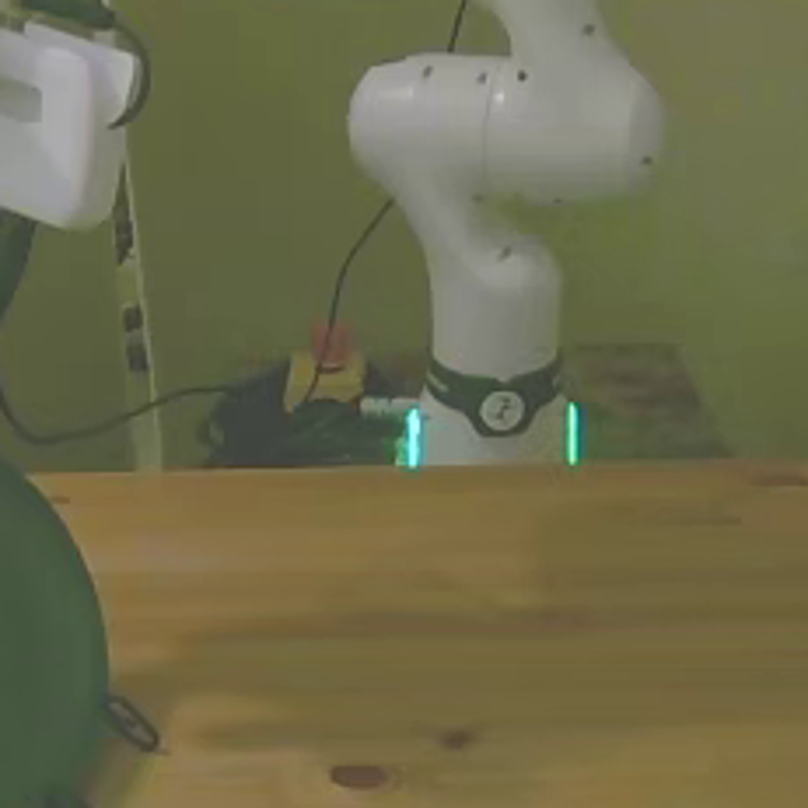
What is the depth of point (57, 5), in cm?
58.8
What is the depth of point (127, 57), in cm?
58.5
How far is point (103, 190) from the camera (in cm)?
60.7
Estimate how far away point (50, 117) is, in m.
0.588
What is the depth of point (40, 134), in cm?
59.1
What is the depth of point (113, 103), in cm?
59.1
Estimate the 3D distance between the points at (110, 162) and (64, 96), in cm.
3.5
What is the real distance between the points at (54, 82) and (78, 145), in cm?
2.8
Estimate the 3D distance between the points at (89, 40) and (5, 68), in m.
0.039
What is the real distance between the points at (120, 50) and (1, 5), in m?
0.055
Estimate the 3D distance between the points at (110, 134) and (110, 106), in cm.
1.2
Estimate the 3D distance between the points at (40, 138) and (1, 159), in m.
0.021
